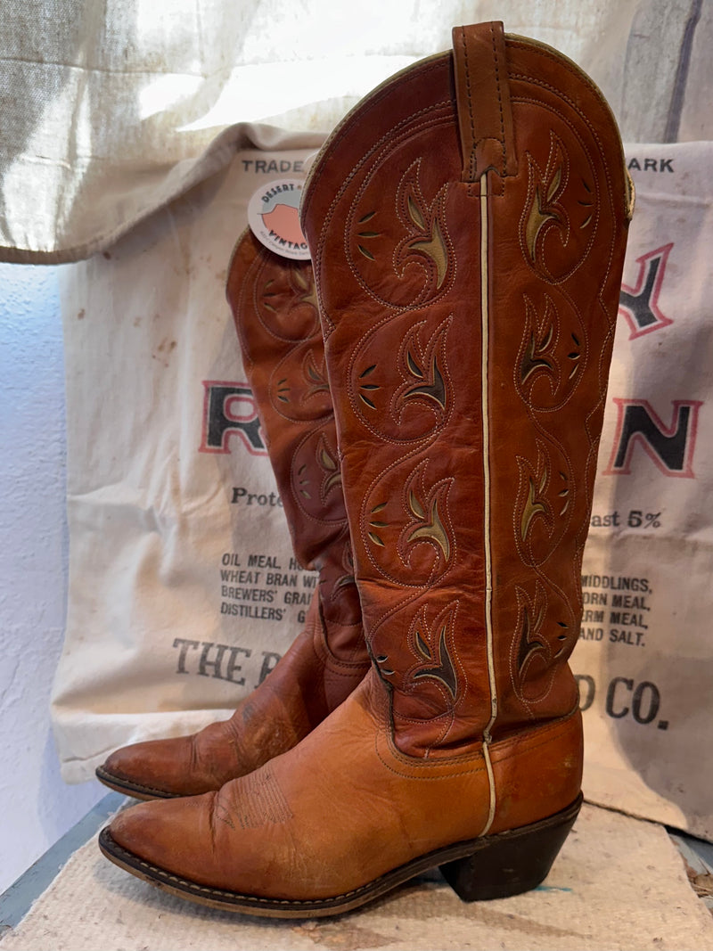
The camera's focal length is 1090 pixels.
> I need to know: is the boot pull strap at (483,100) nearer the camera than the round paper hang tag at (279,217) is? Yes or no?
Yes
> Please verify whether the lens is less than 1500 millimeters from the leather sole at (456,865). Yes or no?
Yes
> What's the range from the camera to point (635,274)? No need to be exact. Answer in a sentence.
The camera's distance to point (635,274) comes out to 781 millimeters.
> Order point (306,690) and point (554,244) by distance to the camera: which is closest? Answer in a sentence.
Of point (554,244) and point (306,690), the one nearer the lens is point (554,244).
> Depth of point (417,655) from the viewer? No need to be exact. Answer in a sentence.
Measured from the camera, point (417,655) is 580 millimeters away.
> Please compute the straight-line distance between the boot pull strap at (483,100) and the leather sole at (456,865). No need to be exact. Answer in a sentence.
The 3D distance between the boot pull strap at (483,100) and the leather sole at (456,865) comes to 407 millimeters.
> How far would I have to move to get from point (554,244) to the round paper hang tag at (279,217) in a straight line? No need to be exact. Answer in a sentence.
The estimated distance from the round paper hang tag at (279,217) to point (554,244) is 256 millimeters.
